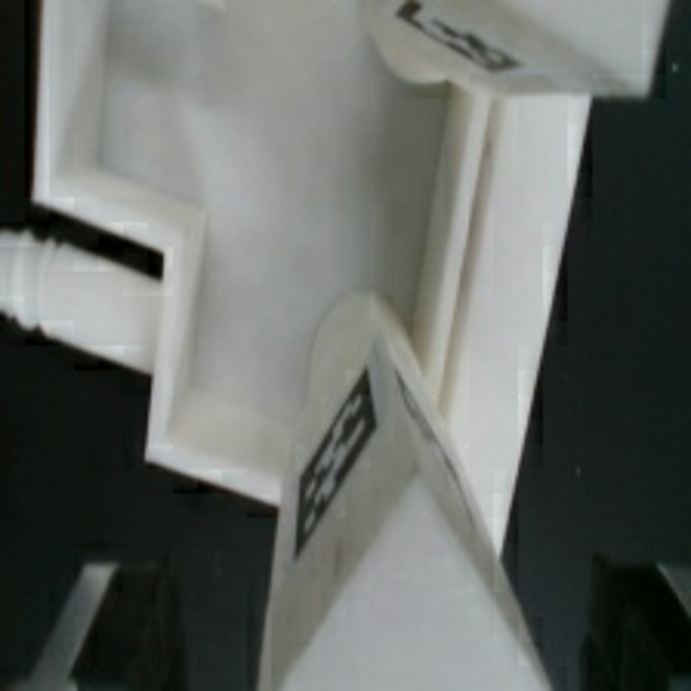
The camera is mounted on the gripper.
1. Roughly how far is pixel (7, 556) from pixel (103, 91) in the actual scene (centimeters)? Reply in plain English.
A string stretched from pixel (7, 556) to pixel (103, 91) would measure 9.1 cm.
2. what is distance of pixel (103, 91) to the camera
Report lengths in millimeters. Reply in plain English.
From where the picture was taken, pixel (103, 91) is about 135 mm away.
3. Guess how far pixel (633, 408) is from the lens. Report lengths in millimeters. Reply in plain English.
Pixel (633, 408) appears at a camera distance of 161 mm.
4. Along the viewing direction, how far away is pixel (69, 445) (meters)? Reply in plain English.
Measured from the camera, pixel (69, 445) is 0.152 m away.
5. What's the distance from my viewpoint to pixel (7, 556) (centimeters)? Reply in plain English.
The z-distance from the camera to pixel (7, 556) is 15.6 cm.
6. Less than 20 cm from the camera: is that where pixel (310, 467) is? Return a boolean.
true
